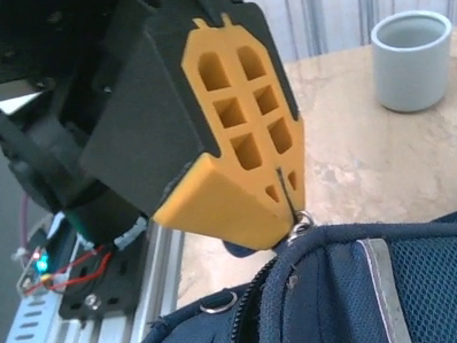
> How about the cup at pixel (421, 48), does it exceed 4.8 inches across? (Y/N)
N.
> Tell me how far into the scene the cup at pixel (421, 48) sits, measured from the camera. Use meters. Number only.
0.409
